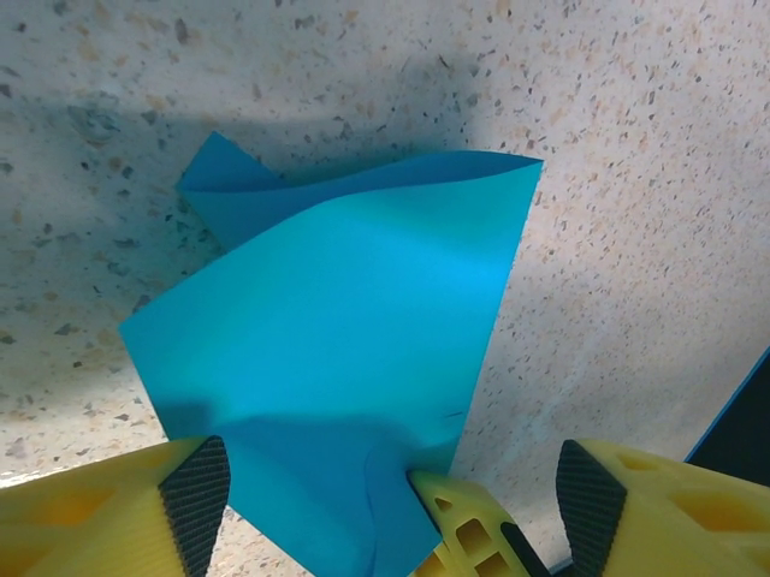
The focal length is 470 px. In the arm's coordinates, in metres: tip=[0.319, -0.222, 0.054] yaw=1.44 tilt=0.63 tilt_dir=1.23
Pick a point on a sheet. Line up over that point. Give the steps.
Sheet: pixel (349, 349)
Going straight down, the gripper lands at: (312, 363)
Error right in the picture ≈ 0.011 m
Error up in the picture ≈ -0.001 m
Picture right, in the arm's axes = (cos(yaw), sin(yaw)) = (cos(1.44), sin(1.44)) = (0.130, 0.991)
Picture up, in the arm's axes = (-sin(yaw), cos(yaw)) = (-0.991, 0.130)
Move = error right * picture right + error up * picture up = 0.011 * (0.130, 0.991) + (-0.001) * (-0.991, 0.130) = (0.002, 0.011) m
New position = tip + move = (0.319, -0.222) + (0.002, 0.011) = (0.321, -0.211) m
Distance to move = sqrt(0.002^2 + 0.011^2) = 0.011 m
Lined up before the move (within 0.02 m)? 0.011 < 0.02, so yes
